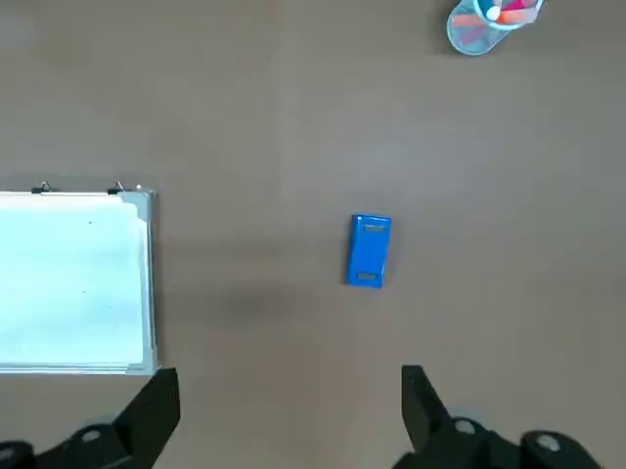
quick q: pixel (335, 56) under 0.3 metres from the cam? Yes or no?
no

What distance is pixel (361, 207) from the camera at, in metres?
0.593

Using depth, how far is pixel (354, 163) from pixel (552, 402), in metres?
0.513

Say the depth of pixel (447, 418). Answer in metres.
0.105

How far away does pixel (552, 402) sit from the point where this was shot, in metres?
0.623

i need the depth for pixel (110, 118)
Answer in metres.
0.582

Give an estimate of the distance between pixel (110, 118) and pixel (361, 207). Answer in metres.
0.414

